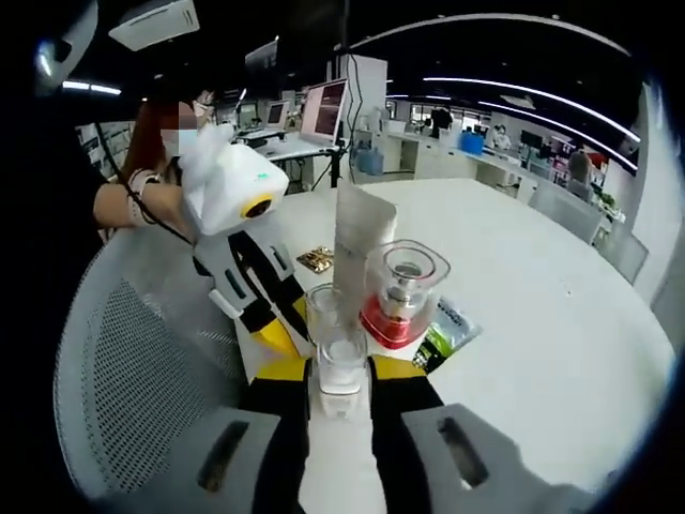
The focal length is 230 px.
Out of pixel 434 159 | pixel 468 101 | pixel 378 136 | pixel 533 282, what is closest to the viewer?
pixel 533 282

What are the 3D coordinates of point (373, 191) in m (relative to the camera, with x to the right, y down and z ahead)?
(0.105, -0.209, 0.697)

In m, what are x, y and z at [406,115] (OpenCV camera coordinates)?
(1.695, -3.641, 4.808)

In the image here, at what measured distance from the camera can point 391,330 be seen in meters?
0.117

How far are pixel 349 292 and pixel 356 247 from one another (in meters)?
0.036

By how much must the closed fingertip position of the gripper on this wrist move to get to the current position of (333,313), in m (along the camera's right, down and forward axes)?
(-0.016, -0.019, 0.012)

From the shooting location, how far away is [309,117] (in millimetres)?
760

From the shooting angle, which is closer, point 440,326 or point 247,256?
point 247,256

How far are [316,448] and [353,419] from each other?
47 millimetres

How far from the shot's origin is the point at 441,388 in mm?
196

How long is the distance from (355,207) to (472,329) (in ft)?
0.803

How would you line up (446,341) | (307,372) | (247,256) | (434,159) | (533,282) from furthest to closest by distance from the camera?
(434,159)
(533,282)
(446,341)
(247,256)
(307,372)

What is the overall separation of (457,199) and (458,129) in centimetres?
244.9

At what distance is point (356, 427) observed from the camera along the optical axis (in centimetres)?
16.7

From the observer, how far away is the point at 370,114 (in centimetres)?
352.5

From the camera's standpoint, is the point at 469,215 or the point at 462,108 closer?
the point at 469,215

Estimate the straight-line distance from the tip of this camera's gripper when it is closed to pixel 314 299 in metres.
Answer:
0.045

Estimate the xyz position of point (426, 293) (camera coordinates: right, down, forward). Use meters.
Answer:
(0.045, 0.020, 0.112)

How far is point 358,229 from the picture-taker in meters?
0.139

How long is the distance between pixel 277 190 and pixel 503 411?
12.05 inches

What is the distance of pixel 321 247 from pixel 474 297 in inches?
11.17

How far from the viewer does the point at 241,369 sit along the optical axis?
22.4 centimetres

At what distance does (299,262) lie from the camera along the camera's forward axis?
0.381m

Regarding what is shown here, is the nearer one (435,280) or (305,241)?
(435,280)

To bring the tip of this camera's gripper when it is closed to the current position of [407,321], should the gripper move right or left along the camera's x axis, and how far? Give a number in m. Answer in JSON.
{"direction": "right", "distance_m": 0.026}

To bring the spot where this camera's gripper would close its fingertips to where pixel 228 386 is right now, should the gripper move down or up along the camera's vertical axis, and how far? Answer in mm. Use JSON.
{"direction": "down", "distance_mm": 92}

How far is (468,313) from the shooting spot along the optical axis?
28.4 cm
